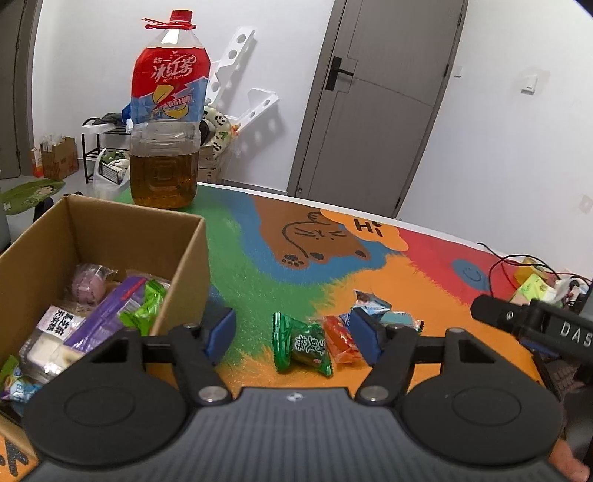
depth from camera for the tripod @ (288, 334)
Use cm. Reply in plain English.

I can't spot any tripod.

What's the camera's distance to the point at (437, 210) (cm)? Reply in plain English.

149.5 centimeters.

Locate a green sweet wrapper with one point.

(301, 346)

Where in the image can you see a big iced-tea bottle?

(165, 122)

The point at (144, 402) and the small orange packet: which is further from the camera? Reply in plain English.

The small orange packet, by depth.

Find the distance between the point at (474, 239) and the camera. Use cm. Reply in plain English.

Roughly 112.5 centimeters.

